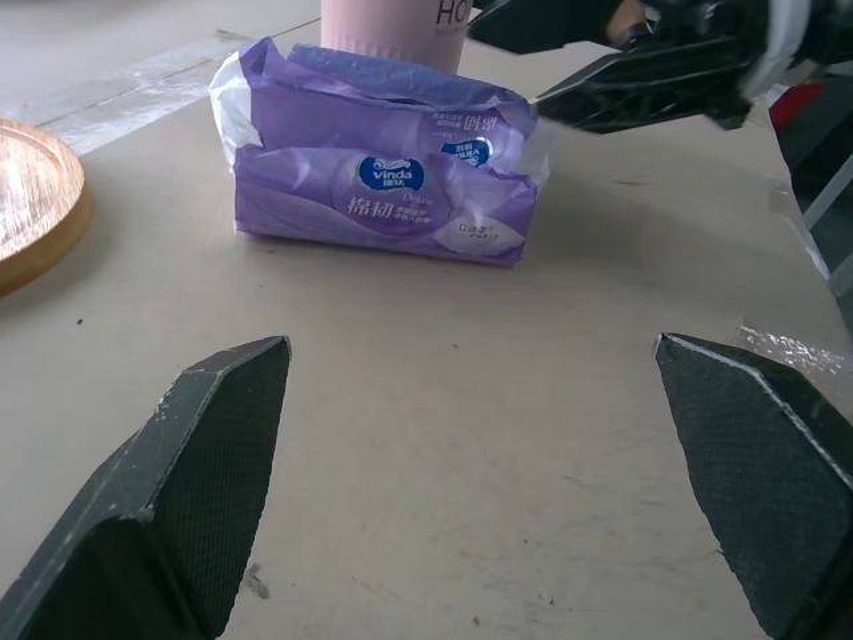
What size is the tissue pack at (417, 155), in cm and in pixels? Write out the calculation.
Actual size ≈ 13.4 cm
Edge pixels: (219, 131), (547, 171)
Size in the image = √((547 - 219)² + (171 - 131)²) = 330 px
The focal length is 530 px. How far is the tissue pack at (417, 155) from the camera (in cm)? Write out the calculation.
Depth = focal length × actual size / size in the image = 530 × 13.4 / 330 = 21.5 cm
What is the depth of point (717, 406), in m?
0.082
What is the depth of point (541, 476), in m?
0.158
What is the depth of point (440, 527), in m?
0.141
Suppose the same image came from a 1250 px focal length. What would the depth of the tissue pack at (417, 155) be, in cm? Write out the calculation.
Depth = focal length × actual size / size in the image = 1250 × 13.4 / 330 = 50.8 cm
